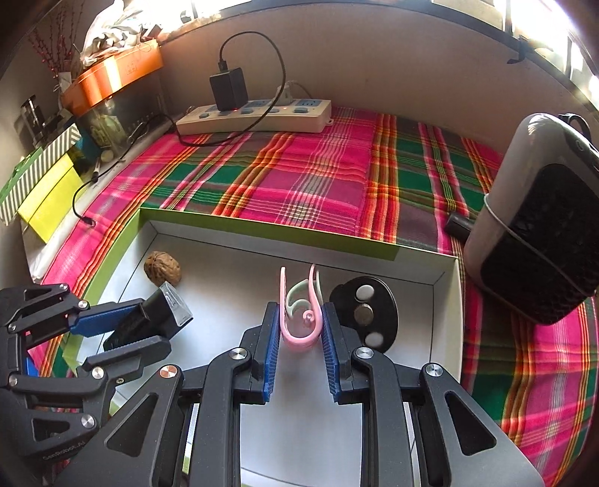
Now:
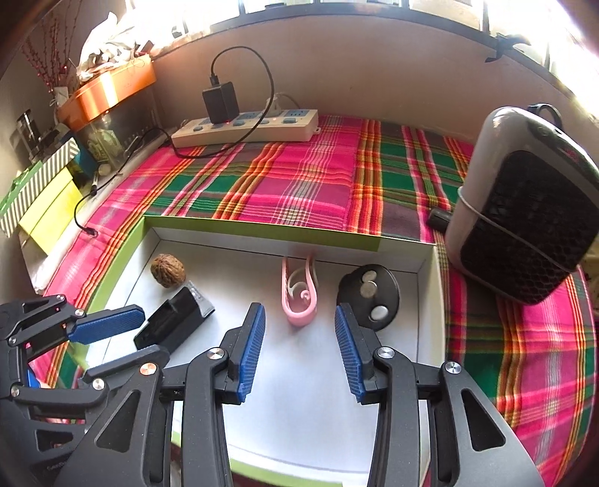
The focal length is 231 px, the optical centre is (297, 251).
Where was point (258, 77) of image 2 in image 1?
[270, 64]
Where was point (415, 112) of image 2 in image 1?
[433, 109]
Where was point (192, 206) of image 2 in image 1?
[193, 198]
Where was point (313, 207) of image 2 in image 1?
[323, 204]
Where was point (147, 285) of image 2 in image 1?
[141, 283]
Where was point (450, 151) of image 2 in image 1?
[468, 152]
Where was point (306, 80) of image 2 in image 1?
[320, 69]
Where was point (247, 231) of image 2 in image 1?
[249, 230]
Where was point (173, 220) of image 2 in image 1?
[170, 213]
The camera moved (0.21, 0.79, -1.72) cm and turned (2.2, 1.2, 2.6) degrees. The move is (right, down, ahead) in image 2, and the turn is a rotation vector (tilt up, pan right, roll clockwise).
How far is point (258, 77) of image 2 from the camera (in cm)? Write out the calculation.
Match in image 1: (270, 64)
Lens distortion: too large to triangulate
Depth: about 33.1 cm
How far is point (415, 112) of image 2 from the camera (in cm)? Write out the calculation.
Match in image 1: (433, 109)
Lens distortion: too large to triangulate
Depth: about 30.2 cm
